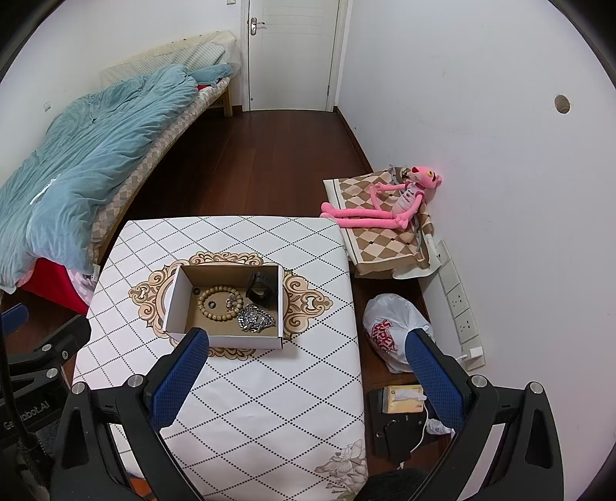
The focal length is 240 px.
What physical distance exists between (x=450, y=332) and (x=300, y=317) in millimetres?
572

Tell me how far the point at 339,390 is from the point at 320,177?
1.285 meters

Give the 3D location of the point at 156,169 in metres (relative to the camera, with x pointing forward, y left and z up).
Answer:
(1.390, 1.100, 0.680)

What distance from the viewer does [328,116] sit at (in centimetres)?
205.9

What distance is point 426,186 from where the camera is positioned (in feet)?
2.405

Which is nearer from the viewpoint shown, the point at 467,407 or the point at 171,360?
the point at 467,407

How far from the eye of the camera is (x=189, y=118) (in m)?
1.024

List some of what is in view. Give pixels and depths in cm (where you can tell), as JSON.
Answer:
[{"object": "black watch", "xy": [263, 288], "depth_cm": 37.1}, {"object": "pink plush toy", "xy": [405, 199], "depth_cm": 78.8}, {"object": "silver chain", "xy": [255, 318]}, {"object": "wooden bead bracelet", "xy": [220, 301]}, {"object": "white plastic bag", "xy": [393, 332], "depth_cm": 66.4}, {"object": "blue duvet", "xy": [77, 154]}]

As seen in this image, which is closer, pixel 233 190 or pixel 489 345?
pixel 489 345

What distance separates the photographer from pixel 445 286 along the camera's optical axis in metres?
0.707

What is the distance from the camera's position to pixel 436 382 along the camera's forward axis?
0.239 ft

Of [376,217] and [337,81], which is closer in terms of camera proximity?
[376,217]

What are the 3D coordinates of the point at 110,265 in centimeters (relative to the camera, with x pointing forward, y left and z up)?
(42.5, 46.9, -0.8)

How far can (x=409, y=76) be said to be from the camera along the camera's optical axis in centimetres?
74.3

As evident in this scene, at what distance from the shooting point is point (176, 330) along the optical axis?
0.336 m

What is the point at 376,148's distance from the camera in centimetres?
125.2

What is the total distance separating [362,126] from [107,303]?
1715 millimetres

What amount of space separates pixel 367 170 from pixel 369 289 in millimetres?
884
